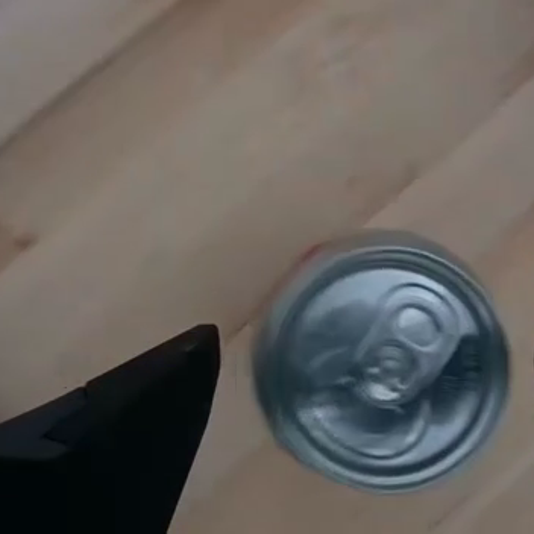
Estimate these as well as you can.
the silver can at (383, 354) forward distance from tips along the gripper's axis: 0.7cm.
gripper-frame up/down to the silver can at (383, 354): Down 0.5cm.
